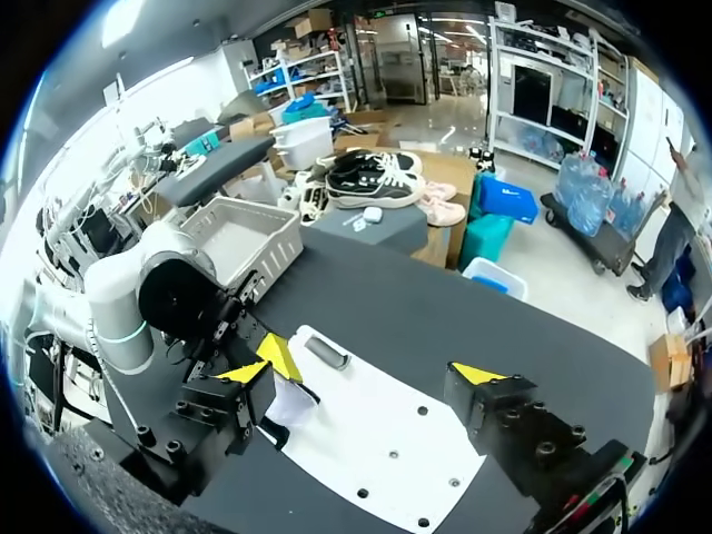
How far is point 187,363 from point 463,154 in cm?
167.5

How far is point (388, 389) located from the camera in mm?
255

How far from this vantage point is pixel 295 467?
8.24 inches

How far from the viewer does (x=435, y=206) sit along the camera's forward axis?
0.752 meters

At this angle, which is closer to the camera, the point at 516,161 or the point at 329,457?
the point at 329,457

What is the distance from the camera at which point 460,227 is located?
3.369 feet

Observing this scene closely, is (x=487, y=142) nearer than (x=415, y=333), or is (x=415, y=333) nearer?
(x=415, y=333)

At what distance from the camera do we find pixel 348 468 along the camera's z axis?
0.657ft

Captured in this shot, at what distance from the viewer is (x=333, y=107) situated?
2.753 metres

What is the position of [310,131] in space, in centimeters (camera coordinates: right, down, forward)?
(-36.1, -106.8, 142.9)

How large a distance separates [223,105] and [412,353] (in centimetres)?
492.5

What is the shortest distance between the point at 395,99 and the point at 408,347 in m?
5.366

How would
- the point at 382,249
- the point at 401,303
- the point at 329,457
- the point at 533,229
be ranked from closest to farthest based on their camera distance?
the point at 329,457, the point at 401,303, the point at 382,249, the point at 533,229

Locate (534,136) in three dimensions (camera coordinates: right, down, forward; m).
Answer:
(2.002, -1.652, 1.766)

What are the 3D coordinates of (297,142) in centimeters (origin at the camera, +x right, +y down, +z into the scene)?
(-44.2, -95.3, 139.8)

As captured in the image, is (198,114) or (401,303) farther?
(198,114)

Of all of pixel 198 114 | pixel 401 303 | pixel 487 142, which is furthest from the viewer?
pixel 198 114

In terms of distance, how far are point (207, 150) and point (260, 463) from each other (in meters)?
2.130

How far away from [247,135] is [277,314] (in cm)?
210.6

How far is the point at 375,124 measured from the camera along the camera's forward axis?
224.0cm

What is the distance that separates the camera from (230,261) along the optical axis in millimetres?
461

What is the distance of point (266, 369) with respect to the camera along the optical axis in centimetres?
9.5

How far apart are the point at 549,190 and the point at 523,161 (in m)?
0.657
